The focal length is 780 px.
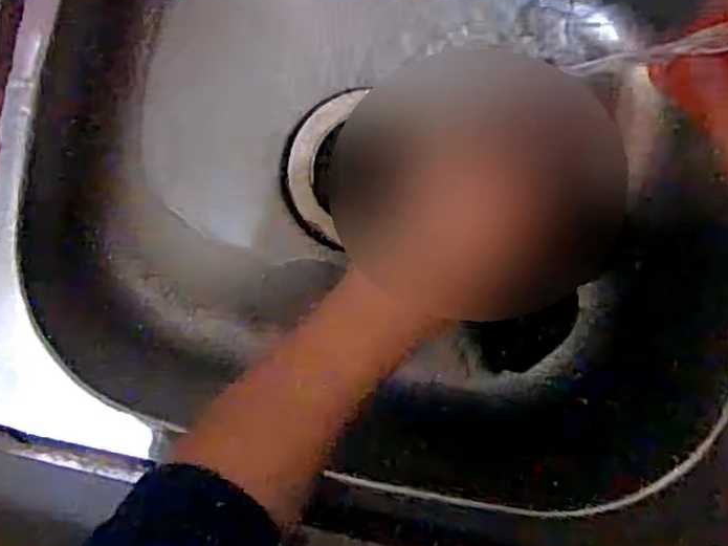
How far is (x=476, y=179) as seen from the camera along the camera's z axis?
1.494 feet

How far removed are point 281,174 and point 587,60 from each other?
0.213 meters

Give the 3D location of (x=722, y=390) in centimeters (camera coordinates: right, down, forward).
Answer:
(17.6, 5.7, 44.2)

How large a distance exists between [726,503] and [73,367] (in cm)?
34.3

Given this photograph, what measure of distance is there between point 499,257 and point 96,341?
0.771 ft

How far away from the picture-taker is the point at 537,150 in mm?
464

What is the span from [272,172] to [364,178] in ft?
0.337

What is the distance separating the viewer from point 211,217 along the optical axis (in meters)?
0.507

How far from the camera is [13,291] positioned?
0.398m

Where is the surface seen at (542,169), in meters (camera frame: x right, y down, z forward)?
(0.097, -0.060, 0.464)

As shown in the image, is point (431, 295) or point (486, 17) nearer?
point (431, 295)

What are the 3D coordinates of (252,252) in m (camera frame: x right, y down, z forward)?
(-0.075, -0.014, 0.520)

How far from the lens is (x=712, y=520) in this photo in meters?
0.436

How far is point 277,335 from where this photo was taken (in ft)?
1.297

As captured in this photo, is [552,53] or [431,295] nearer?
[431,295]

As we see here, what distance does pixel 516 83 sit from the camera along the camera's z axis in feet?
1.541

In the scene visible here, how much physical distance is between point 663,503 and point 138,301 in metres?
0.303

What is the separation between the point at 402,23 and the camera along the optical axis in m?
0.527

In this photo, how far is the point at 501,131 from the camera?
46.1cm

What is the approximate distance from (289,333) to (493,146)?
16.2 centimetres
